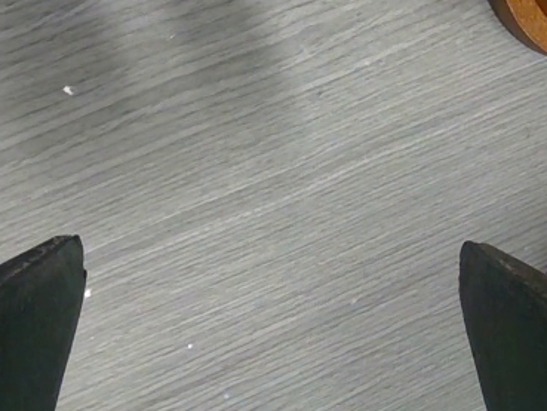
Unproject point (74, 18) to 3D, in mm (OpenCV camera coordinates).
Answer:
(-61, -57, 193)

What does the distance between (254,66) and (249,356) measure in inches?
4.61

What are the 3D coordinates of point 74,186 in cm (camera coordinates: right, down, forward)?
(-6.6, -0.7, 21.3)

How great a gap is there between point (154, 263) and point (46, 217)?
0.041m

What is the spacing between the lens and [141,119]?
21.1 cm

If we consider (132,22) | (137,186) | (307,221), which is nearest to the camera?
(132,22)

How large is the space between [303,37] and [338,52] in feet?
0.047

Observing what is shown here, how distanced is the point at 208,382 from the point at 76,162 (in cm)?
10.5

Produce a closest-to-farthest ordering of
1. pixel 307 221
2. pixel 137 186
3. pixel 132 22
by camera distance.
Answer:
pixel 132 22, pixel 137 186, pixel 307 221

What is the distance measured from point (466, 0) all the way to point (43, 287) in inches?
6.97

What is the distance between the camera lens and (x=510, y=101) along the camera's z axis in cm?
24.9

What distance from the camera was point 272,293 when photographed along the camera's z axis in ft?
0.825

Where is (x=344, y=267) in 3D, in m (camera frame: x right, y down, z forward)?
(0.028, 0.025, 0.257)

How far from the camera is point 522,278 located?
114mm

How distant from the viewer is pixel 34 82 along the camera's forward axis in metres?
0.197

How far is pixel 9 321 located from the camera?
11.1 centimetres

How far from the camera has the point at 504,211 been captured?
26.9cm

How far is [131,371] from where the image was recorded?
247 millimetres

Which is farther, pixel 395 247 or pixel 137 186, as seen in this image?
pixel 395 247

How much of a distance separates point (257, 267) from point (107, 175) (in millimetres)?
67

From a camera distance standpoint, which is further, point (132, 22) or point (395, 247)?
point (395, 247)

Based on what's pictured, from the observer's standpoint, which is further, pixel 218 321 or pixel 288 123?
pixel 218 321

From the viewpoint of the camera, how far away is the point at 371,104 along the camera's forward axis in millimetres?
232
